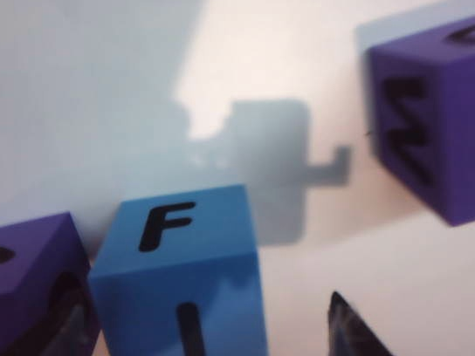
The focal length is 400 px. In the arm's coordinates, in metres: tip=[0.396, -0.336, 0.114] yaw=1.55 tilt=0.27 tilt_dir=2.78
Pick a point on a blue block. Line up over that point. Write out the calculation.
Blue block: pixel (176, 279)
Going straight down, the gripper lands at: (207, 252)
Offset right in the image ≈ -0.009 m
Offset up in the image ≈ -0.007 m
Image right, in the arm's axes = (cos(yaw), sin(yaw)) = (cos(1.55), sin(1.55)) = (0.021, 1.000)
Image up, in the arm's axes = (-sin(yaw), cos(yaw)) = (-1.000, 0.021)
Move = offset right × image right + offset up × image up = -0.009 × (0.021, 1.000) + (-0.007) × (-1.000, 0.021) = (0.007, -0.009) m
New position = tip + move = (0.396, -0.336) + (0.007, -0.009) = (0.403, -0.345) m
Length of the move = √(0.007² + (-0.009)²) = 0.011 m
Lined up already (within 0.02 m)? 0.011 < 0.02, so yes
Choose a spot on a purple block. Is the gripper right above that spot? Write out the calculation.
Purple block: pixel (444, 80)
Going straight down, the gripper lands at: (207, 252)
Offset right in the image ≈ 0.062 m
Offset up in the image ≈ 0.052 m
Image right, in the arm's axes = (cos(yaw), sin(yaw)) = (cos(1.55), sin(1.55)) = (0.021, 1.000)
Image up, in the arm's axes = (-sin(yaw), cos(yaw)) = (-1.000, 0.021)
Move = offset right × image right + offset up × image up = 0.062 × (0.021, 1.000) + 0.052 × (-1.000, 0.021) = (-0.051, 0.063) m
New position = tip + move = (0.396, -0.336) + (-0.051, 0.063) = (0.345, -0.273) m
Length of the move = √((-0.051)² + 0.063²) = 0.081 m
Lined up (within 0.02 m)? 0.081 ≥ 0.02, so no
